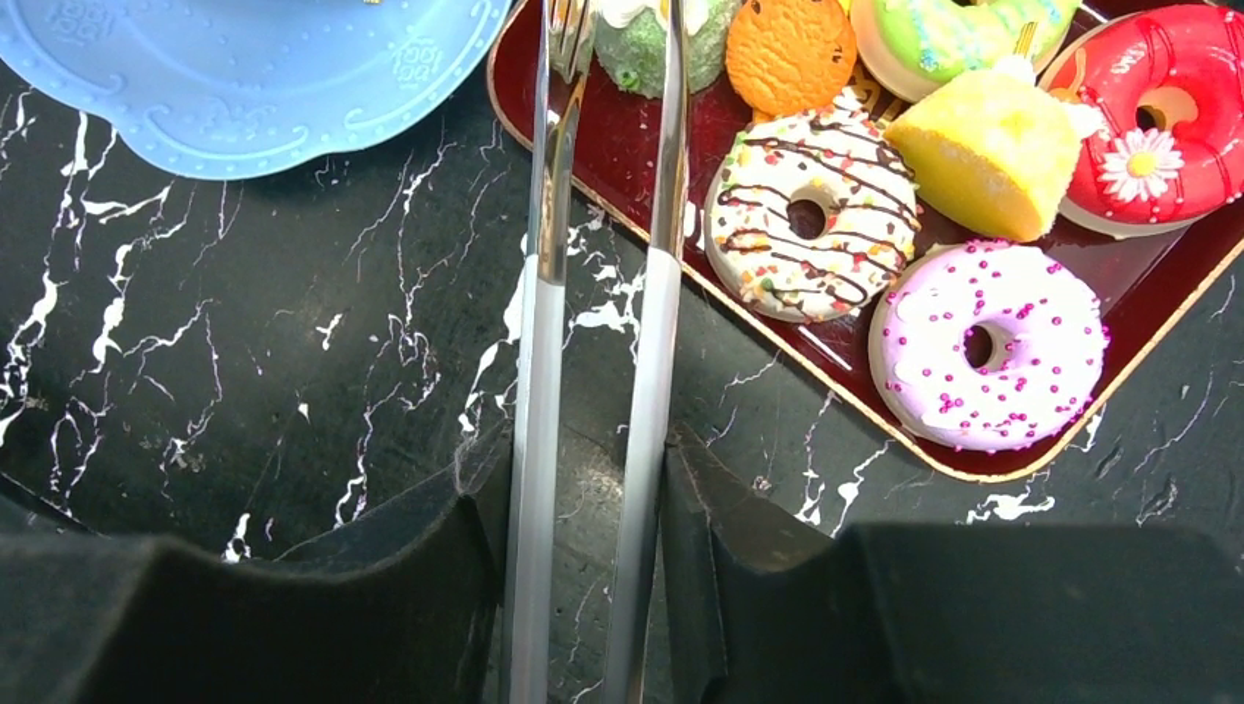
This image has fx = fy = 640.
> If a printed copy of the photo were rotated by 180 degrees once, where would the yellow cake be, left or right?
left
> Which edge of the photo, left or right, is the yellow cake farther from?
left
